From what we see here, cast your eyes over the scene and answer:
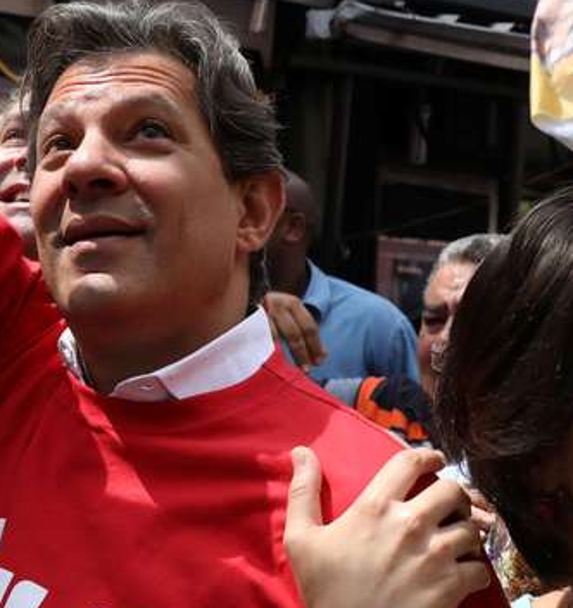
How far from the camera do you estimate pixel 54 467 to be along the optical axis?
1.61 meters

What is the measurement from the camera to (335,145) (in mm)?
7948

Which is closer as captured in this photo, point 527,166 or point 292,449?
point 292,449

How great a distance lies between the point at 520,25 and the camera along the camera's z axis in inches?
320

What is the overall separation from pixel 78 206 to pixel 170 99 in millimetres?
162

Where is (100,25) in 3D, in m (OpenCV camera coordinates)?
(-0.22, -0.33, 1.74)

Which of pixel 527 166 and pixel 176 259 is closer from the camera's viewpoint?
pixel 176 259

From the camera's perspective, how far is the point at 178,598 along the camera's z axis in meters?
1.46

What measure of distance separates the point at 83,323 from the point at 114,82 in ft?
0.92

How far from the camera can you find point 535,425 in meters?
1.66

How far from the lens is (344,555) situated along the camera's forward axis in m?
1.42

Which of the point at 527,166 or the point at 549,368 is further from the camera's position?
the point at 527,166

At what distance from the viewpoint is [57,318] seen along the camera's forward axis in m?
1.82

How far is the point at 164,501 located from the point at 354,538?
21cm

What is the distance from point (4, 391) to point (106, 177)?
312 millimetres

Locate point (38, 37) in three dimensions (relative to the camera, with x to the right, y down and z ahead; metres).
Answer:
(-0.30, -0.32, 1.80)

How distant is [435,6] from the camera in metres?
7.69

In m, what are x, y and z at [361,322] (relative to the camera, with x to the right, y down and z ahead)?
(0.23, 0.05, 4.66)

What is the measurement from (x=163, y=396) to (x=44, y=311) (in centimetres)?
26

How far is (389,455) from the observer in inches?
62.3

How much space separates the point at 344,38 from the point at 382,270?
132 cm
